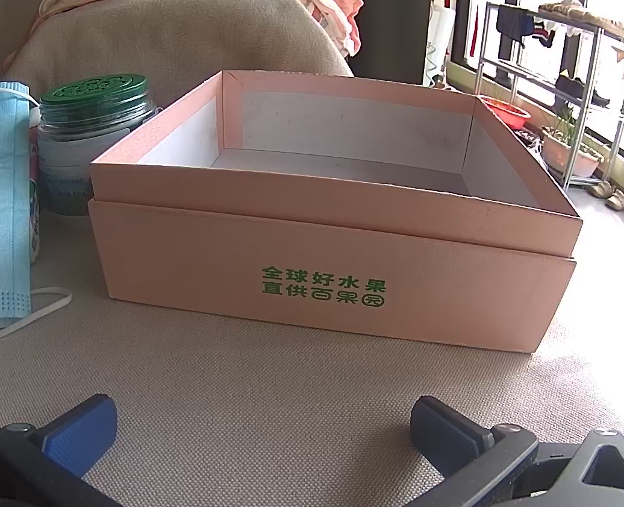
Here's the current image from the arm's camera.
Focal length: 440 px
Now find how far the surface at (414,146) is from the pink box seen at (336,262). Answer in centimetres. A rough figure will do.
~20 centimetres

Okay, how far behind the surface at (588,460) does the pink box seen at (336,262) sit in centimetres? A rough figure will do.
~10 centimetres

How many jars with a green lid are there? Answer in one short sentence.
There is one jar with a green lid.

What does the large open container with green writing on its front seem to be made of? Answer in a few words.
Cardboard or stiff paperboard

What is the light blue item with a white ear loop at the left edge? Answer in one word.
Mask

